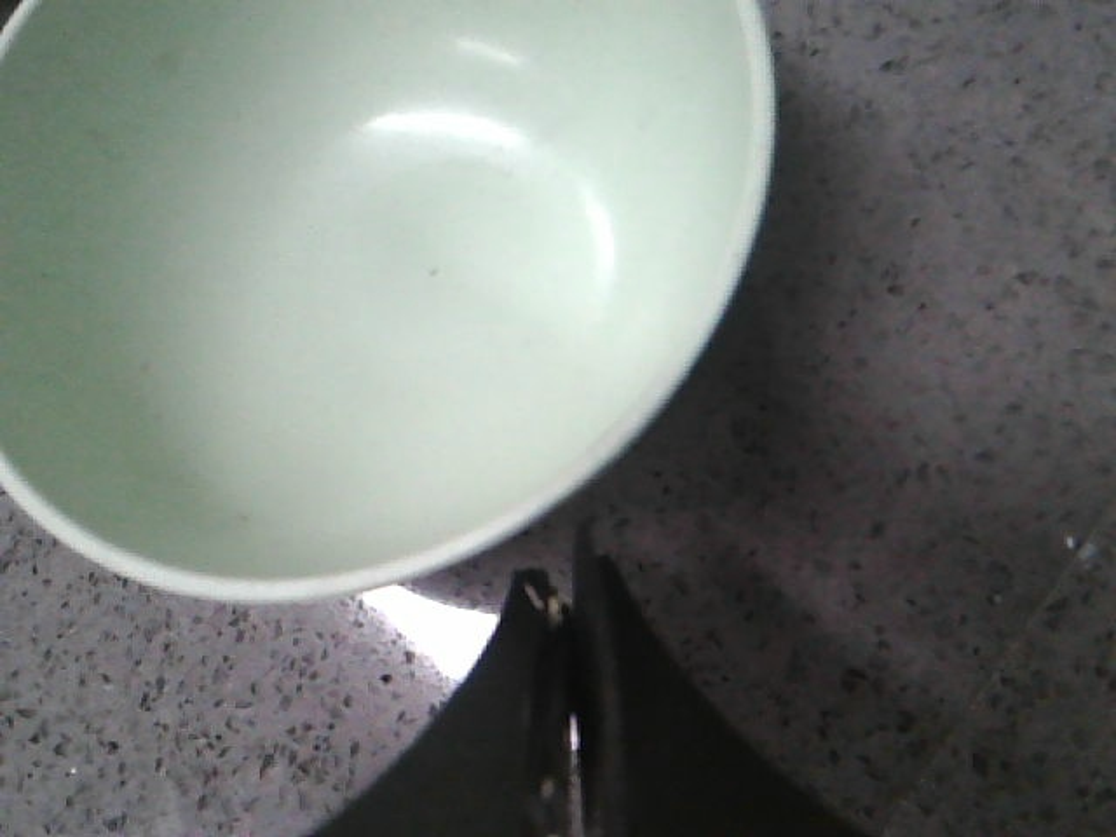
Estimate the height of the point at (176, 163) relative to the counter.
Approximately 28 millimeters.
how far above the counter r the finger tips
Approximately 33 millimeters.
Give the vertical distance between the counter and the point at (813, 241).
Approximately 0 millimeters.
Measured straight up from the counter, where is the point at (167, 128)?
Approximately 32 millimeters.
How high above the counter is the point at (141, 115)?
Approximately 36 millimeters.
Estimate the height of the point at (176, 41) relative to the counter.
Approximately 38 millimeters.
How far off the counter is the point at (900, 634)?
Approximately 0 millimeters.
